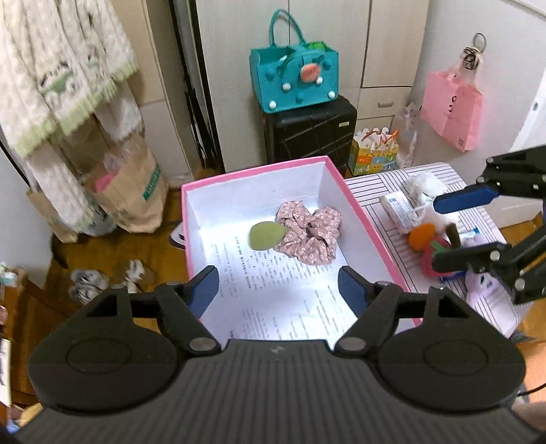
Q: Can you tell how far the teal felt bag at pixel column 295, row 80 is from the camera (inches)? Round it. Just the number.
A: 30
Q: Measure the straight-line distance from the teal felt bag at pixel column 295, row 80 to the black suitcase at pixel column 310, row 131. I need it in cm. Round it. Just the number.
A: 20
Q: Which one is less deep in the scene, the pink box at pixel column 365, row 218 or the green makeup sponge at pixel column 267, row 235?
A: pink box
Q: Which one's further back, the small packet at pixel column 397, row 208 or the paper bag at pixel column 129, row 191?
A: paper bag
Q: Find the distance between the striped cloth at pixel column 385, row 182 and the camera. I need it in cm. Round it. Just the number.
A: 46
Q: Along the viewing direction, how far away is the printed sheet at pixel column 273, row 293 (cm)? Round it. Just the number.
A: 33
